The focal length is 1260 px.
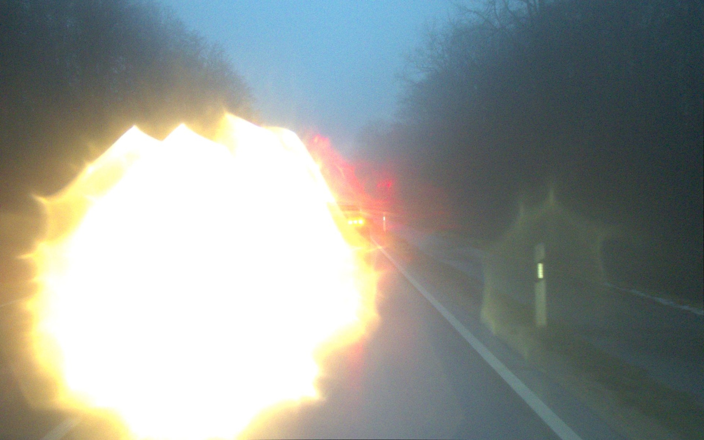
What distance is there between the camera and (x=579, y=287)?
15.3 metres

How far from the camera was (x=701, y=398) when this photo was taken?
32.4 feet

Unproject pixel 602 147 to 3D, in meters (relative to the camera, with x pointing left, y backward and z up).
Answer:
(-9.14, -45.28, 2.42)

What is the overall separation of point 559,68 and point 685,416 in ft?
154

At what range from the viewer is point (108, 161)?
61.3 m

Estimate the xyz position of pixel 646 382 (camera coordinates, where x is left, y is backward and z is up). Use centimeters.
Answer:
(-257, -1091, -144)

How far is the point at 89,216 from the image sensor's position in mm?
54899

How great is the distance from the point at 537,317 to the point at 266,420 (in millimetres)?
7709

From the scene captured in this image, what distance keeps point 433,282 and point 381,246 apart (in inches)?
51.1

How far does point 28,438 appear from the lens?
7666 mm

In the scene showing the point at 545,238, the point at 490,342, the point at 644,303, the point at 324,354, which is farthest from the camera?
the point at 324,354

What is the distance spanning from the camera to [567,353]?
13.0 meters

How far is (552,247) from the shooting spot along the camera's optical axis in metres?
15.4

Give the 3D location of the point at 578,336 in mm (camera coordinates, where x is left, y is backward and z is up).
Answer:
(-2667, -14675, -1400)

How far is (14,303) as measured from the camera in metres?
19.4

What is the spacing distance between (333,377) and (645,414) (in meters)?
16.3

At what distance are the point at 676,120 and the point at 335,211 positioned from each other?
564 inches

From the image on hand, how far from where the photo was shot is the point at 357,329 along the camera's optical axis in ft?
82.5

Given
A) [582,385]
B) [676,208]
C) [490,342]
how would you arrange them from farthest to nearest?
1. [676,208]
2. [490,342]
3. [582,385]

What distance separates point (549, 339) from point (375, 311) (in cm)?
1030

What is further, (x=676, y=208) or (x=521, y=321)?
(x=676, y=208)

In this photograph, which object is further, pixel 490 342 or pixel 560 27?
pixel 560 27

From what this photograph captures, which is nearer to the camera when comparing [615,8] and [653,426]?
[653,426]
